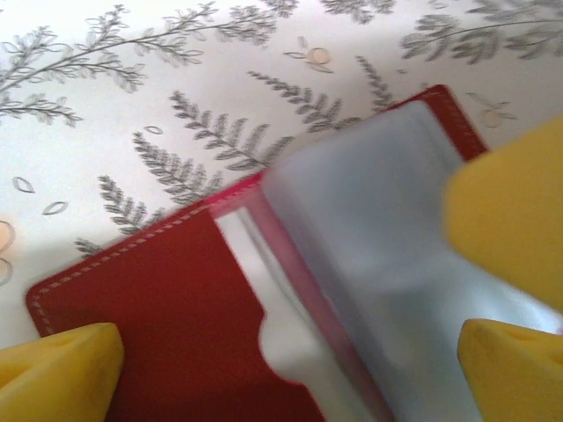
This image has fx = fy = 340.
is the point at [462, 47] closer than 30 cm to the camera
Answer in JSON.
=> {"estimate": true}
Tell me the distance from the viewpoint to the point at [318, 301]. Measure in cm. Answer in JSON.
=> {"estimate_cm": 11.2}
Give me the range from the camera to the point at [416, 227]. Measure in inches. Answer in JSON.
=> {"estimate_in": 4.3}
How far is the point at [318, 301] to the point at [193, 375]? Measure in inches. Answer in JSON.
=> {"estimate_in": 1.7}
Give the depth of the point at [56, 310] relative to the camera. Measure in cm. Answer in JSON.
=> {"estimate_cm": 9.8}
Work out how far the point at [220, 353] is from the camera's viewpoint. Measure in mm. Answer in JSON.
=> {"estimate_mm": 100}
